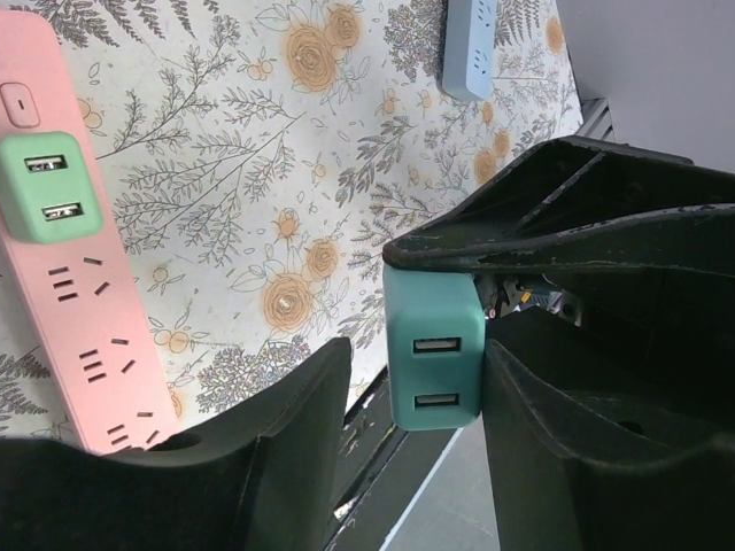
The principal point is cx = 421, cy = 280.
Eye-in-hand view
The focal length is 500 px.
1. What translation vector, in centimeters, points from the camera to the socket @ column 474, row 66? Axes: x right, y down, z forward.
[4.8, -19.2, 44.0]
